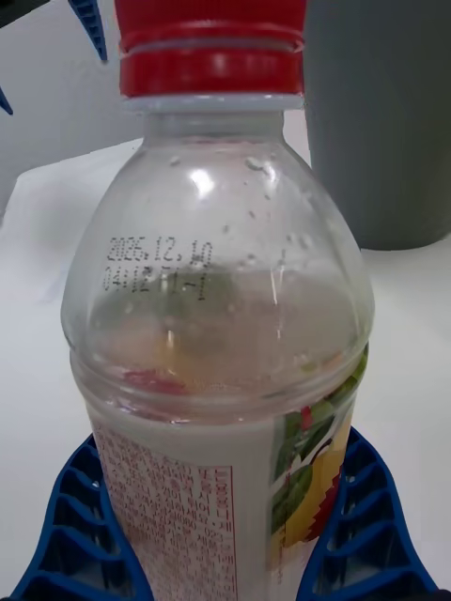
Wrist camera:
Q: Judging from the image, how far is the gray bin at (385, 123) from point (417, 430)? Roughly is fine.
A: 25 cm
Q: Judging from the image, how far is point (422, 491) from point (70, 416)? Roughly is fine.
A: 26 cm
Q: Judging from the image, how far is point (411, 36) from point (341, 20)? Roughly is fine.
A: 5 cm
